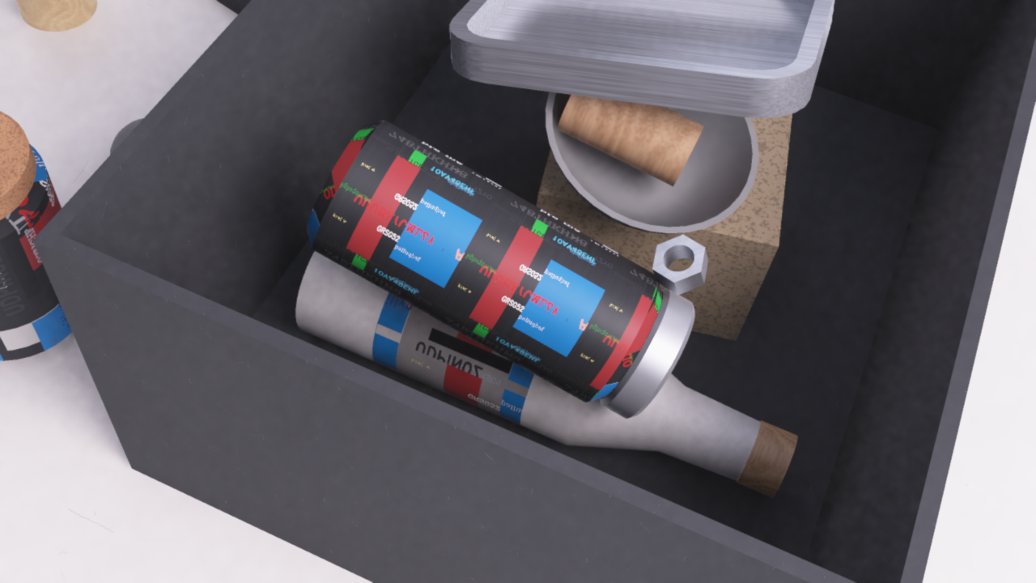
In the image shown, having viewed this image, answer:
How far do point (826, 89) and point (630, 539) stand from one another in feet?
1.375

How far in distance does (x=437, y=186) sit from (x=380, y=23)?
0.551 ft

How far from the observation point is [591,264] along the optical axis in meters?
0.441

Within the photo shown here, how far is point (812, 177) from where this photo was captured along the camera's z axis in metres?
0.647

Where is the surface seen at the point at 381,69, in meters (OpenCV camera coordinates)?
(-0.072, -0.117, 0.594)

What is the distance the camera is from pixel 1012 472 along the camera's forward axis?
0.551 m

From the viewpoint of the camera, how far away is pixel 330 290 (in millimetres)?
512

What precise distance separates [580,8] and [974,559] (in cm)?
31.5

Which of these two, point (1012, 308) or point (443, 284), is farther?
point (1012, 308)

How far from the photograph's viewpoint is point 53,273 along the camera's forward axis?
0.386 m

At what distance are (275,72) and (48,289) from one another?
0.481 ft

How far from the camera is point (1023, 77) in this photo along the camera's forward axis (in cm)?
46.7

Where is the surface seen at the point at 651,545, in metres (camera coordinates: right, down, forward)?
(0.042, 0.079, 0.352)

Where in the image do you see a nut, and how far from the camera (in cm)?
(678, 252), 45.1 cm

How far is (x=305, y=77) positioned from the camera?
0.509 meters

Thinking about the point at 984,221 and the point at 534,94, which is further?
the point at 534,94

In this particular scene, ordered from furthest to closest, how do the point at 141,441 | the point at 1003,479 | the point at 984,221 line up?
the point at 1003,479, the point at 141,441, the point at 984,221

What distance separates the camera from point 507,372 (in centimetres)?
49.7
